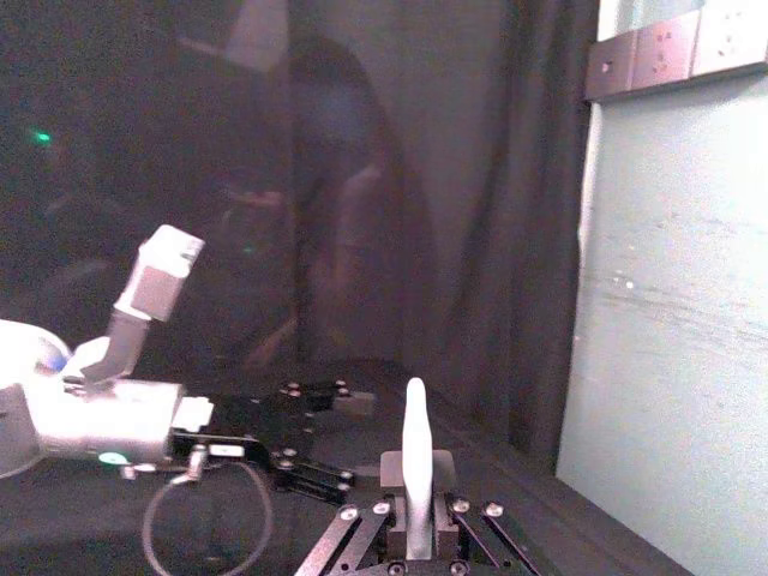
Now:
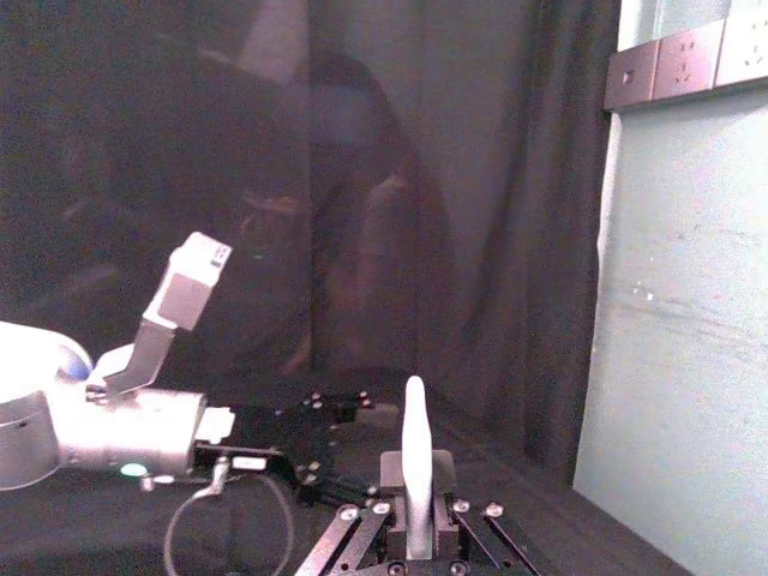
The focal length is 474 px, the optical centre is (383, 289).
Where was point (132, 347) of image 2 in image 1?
[108, 338]
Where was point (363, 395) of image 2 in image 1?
[340, 383]
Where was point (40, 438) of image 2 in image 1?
[19, 429]
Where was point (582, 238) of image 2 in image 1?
[563, 228]
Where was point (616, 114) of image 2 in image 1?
[596, 104]
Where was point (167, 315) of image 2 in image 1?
[140, 306]
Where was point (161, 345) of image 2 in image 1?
[136, 336]
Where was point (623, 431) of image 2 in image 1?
[604, 417]
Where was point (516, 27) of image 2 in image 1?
[497, 17]
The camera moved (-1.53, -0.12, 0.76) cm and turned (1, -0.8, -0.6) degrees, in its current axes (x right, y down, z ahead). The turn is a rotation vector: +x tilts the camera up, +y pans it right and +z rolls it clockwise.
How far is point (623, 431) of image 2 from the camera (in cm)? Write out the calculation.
Same point in image 1: (604, 417)
Lens distortion: small
With the camera's turn undone = (604, 417) rotated by (-1, 0.8, 0.6) degrees = (612, 429)
Disparity in x = 612 − 623 = -11 px
Pixels from centre = 612 − 383 = 229 px
Depth = (focal length × move right − pixels from centre × move ahead) / disparity = (474 × (-1.53) − 229 × 0.76) / (-11) = (-725.22 − 174.04) / (-11) = -899.26 / (-11) = 81.8 cm
